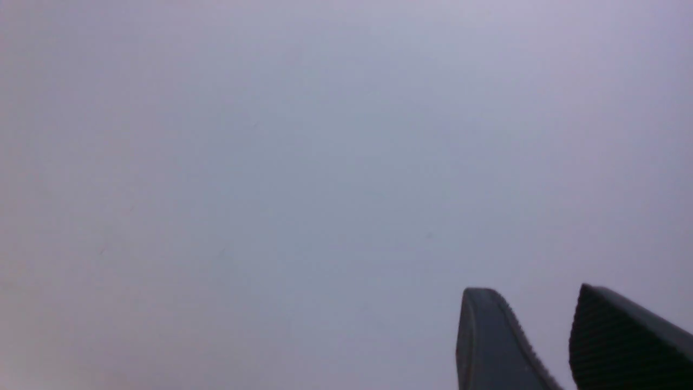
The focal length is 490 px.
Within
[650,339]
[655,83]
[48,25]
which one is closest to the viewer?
[650,339]

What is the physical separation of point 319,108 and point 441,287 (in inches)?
8.30

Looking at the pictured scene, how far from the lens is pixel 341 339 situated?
48.1 cm

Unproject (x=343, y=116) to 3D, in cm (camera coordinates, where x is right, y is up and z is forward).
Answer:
(-0.5, 7.7, 44.7)

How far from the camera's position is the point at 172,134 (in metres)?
0.432

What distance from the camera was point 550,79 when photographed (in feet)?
1.522

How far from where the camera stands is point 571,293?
502mm

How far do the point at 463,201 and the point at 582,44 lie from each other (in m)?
0.184

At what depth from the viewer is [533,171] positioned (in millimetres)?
476

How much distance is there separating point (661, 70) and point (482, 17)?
0.613 ft

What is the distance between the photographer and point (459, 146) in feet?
1.521

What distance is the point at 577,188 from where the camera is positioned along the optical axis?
484mm

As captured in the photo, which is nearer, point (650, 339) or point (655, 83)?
point (650, 339)

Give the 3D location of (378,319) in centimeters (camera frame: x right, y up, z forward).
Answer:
(2.8, -11.7, 48.2)

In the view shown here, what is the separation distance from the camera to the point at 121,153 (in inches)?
16.93

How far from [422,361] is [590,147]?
0.881ft

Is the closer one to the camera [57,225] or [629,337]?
[629,337]

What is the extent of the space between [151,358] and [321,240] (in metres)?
0.195

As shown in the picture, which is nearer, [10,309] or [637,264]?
[10,309]

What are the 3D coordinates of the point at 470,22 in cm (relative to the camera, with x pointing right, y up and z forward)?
(11.0, 16.3, 44.7)

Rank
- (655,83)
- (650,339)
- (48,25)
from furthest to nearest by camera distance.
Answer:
(655,83) > (48,25) > (650,339)

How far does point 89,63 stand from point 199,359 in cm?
28.3

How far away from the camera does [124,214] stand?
0.439 meters
